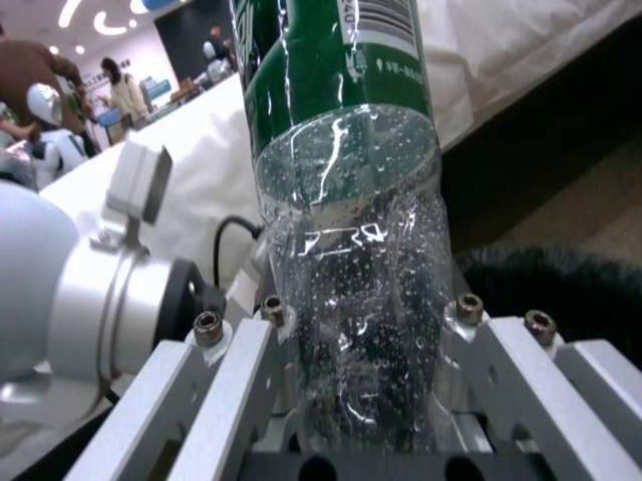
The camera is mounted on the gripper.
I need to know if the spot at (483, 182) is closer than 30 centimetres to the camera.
no
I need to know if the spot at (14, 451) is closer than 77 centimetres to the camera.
yes
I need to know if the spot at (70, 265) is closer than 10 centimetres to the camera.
no
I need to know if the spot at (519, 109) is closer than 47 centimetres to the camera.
no
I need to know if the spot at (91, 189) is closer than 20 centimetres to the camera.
no
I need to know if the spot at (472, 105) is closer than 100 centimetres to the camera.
yes
